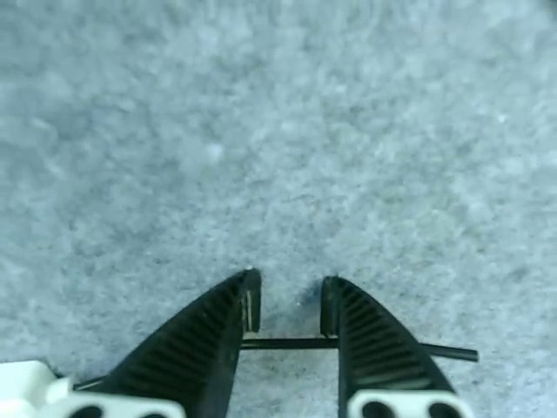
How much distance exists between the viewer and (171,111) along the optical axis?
0.090m

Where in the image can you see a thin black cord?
(287, 342)

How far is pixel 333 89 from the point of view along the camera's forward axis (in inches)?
3.49

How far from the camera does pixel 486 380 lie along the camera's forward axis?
0.486ft

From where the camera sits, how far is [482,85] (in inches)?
3.51

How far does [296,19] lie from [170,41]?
2.7cm

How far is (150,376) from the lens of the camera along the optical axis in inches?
3.18

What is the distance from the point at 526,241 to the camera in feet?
0.370

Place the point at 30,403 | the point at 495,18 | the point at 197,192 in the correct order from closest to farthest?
the point at 495,18 < the point at 197,192 < the point at 30,403

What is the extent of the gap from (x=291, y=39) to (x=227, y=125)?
2.4 centimetres

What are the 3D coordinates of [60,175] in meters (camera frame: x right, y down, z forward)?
(-0.057, -0.009, 0.098)

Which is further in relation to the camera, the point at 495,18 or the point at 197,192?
the point at 197,192

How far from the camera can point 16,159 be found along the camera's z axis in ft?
0.313

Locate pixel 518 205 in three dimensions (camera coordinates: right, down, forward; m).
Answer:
(0.061, -0.001, 0.106)

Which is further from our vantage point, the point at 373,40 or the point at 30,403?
the point at 30,403

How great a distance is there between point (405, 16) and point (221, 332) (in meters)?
0.080

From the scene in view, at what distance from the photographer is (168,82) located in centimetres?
8.7

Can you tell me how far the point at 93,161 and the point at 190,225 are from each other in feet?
0.092
